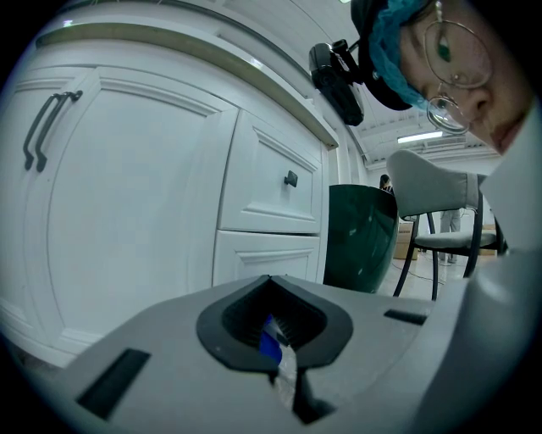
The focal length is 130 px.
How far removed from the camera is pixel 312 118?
31.3cm

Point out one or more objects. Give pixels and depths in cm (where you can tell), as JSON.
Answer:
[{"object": "long dark handle", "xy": [46, 127]}, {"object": "grey chair", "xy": [433, 186]}, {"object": "dark green bin", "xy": [359, 237], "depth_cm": 64.1}]

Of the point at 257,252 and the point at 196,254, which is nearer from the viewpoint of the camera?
the point at 196,254

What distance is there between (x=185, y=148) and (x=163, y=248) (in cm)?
14.6

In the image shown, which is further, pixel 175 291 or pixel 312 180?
pixel 312 180

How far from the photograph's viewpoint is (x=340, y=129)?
7.763 feet

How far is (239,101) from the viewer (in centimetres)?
20.3

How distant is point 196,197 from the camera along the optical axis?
16.7 centimetres

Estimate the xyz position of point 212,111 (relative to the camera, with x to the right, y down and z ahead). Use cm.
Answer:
(-10.2, -17.7, 17.2)

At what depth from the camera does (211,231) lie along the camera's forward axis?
0.178m

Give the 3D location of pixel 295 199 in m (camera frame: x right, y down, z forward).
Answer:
(0.058, -0.037, 0.311)

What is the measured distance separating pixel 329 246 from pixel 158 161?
0.833m

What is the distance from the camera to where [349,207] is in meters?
0.646

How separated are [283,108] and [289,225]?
12.15 inches

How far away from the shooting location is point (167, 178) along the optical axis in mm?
142

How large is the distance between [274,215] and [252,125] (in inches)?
7.43

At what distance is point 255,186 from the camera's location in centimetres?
23.4

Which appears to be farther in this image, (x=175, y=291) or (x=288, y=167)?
(x=288, y=167)
